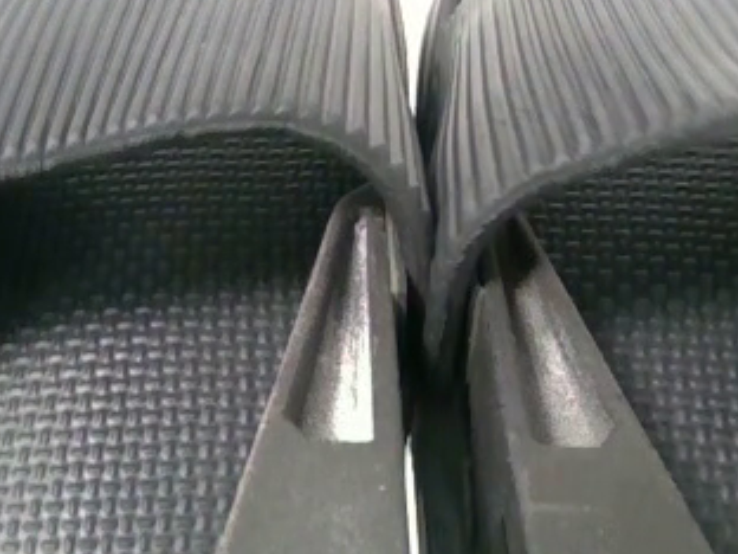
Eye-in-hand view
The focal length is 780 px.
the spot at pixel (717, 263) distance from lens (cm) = 16
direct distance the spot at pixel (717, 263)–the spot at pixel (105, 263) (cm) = 13
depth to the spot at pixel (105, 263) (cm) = 17
